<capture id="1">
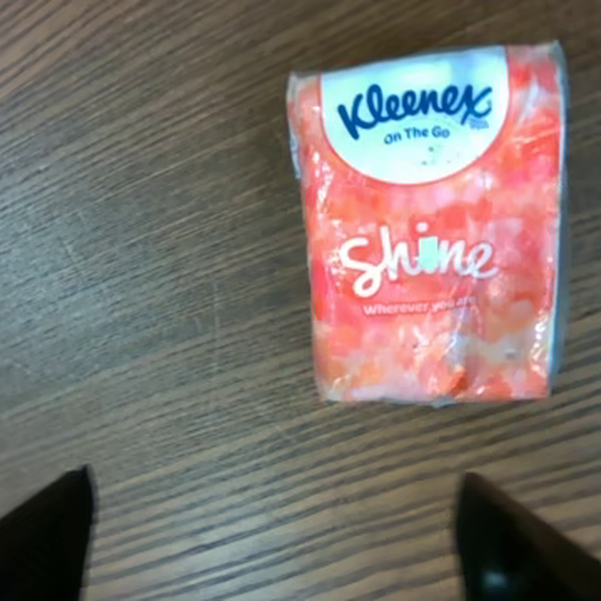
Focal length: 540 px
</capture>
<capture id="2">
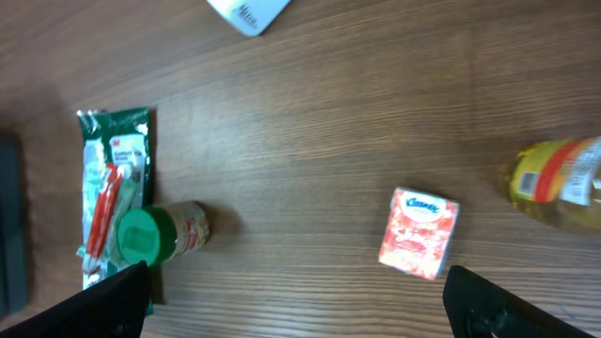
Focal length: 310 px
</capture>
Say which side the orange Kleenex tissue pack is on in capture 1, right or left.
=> right
